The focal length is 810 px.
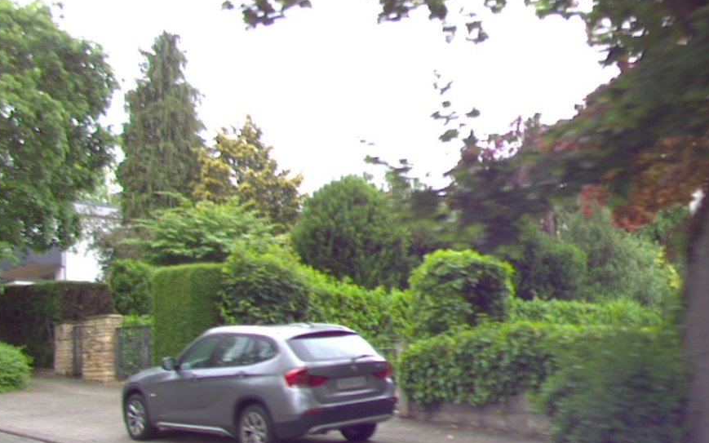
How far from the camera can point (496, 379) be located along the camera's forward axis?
11183 millimetres

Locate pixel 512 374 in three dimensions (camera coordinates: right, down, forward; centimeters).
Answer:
(217, 204, 1088)

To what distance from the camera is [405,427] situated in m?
11.6

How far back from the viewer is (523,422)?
425 inches

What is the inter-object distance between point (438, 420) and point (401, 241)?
883 centimetres

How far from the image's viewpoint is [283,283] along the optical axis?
56.5 feet

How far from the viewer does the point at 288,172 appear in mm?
46208

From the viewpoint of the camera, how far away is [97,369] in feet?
69.6

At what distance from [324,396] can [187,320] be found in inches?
316

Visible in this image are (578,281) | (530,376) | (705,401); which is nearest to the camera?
(705,401)

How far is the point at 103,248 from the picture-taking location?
4325 centimetres

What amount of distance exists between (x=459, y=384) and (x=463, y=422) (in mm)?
533

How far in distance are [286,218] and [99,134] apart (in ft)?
61.4

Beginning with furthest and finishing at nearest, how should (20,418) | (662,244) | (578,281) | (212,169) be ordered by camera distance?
(212,169) > (578,281) > (20,418) > (662,244)

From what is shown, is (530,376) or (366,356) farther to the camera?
(530,376)

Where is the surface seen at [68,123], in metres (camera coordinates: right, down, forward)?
(-8.19, -2.69, 25.85)

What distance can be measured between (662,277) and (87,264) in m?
34.8

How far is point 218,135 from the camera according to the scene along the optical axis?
4335cm

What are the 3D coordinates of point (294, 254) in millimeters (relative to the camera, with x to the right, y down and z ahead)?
(-1206, 698, 17691)

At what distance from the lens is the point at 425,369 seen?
12399mm

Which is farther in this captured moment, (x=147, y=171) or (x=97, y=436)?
(x=147, y=171)

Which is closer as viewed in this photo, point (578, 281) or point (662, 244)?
point (662, 244)

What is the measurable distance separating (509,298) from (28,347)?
16696 mm
